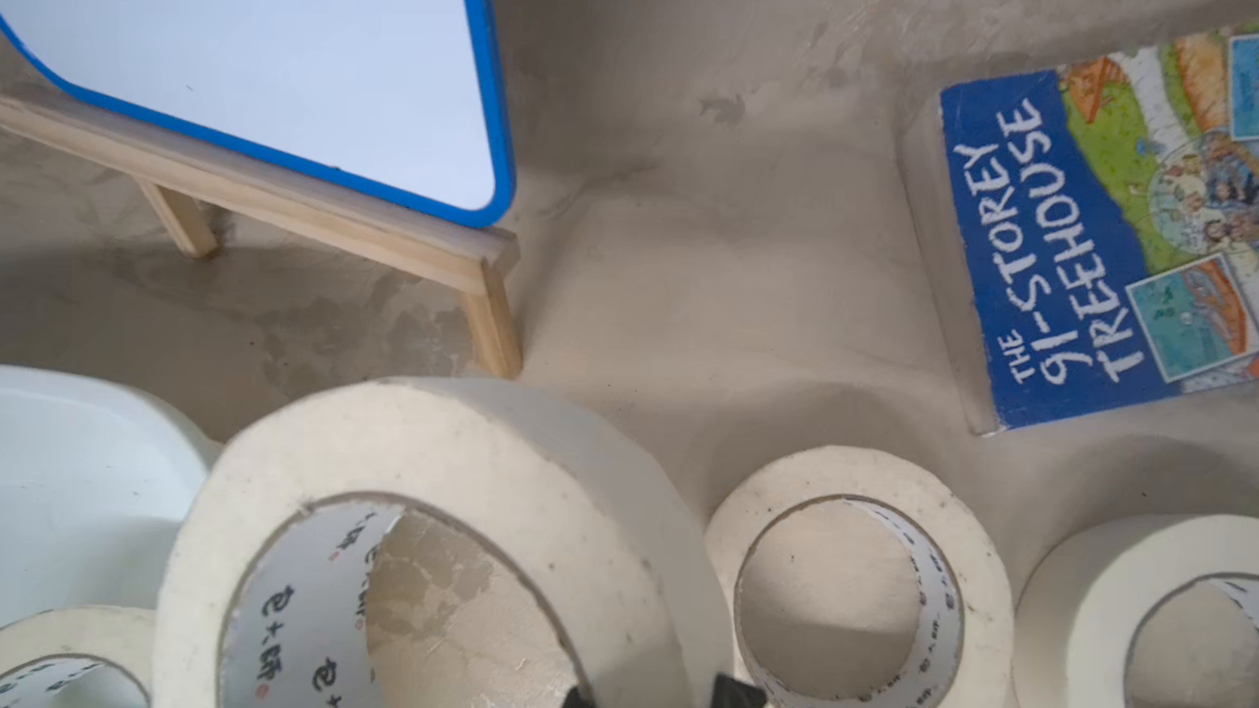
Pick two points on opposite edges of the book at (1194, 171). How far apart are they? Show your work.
Actual size ≈ 12.9 cm
Edge pixels: (1168, 43), (1237, 383)
Size in the image = √((1237 − 1168)² + (383 − 43)²) = 347 px
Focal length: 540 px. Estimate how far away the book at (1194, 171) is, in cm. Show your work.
Distance from the camera = focal length × actual size ÷ size in the image = 540 × 12.9 ÷ 347 = 20.1 cm
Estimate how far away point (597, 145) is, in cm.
27.6
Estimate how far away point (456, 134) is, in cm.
16.4
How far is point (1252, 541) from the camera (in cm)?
18.8
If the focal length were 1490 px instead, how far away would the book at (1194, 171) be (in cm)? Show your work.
Distance from the camera = focal length × actual size ÷ size in the image = 1490 × 12.9 ÷ 347 = 55.4 cm
